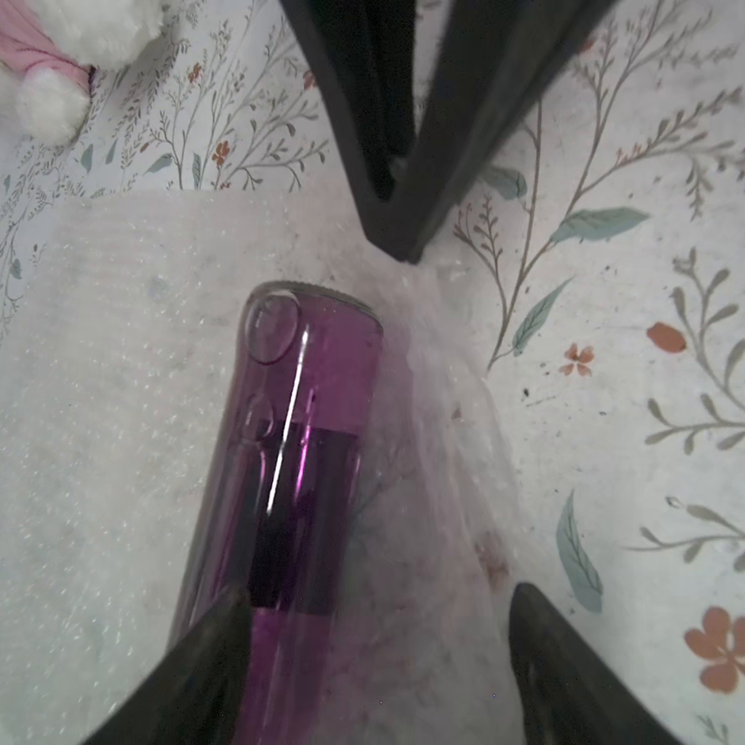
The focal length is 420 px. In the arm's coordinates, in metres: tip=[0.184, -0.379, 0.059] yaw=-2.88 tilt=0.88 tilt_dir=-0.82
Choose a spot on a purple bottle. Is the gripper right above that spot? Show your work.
Purple bottle: pixel (272, 529)
Where the gripper would land: (463, 571)
Error right in the image ≈ -0.047 m
Error up in the image ≈ 0.013 m
Image right, in the arm's axes = (cos(yaw), sin(yaw)) = (cos(-2.88), sin(-2.88)) = (-0.966, -0.259)
Image up, in the arm's axes = (-sin(yaw), cos(yaw)) = (0.259, -0.966)
Move = error right × image right + error up × image up = -0.047 × (-0.966, -0.259) + 0.013 × (0.259, -0.966) = (0.049, 0.000) m
Target = tip + move = (0.184, -0.379) + (0.049, 0.000) = (0.233, -0.379) m
Distance to move = √(0.049² + 0.000²) = 0.049 m
Lined up (within 0.02 m)? 0.049 ≥ 0.02, so no
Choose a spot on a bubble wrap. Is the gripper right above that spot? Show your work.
Bubble wrap: pixel (65, 508)
Where the gripper would land: (463, 571)
Error right in the image ≈ -0.248 m
Error up in the image ≈ 0.016 m
Image right, in the arm's axes = (cos(yaw), sin(yaw)) = (cos(-2.88), sin(-2.88)) = (-0.966, -0.259)
Image up, in the arm's axes = (-sin(yaw), cos(yaw)) = (0.259, -0.966)
Move = error right × image right + error up × image up = -0.248 × (-0.966, -0.259) + 0.016 × (0.259, -0.966) = (0.244, 0.049) m
Target = tip + move = (0.184, -0.379) + (0.244, 0.049) = (0.428, -0.330) m
Distance to move = √(0.244² + 0.049²) = 0.249 m
Lined up (within 0.02 m)? 0.249 ≥ 0.02, so no
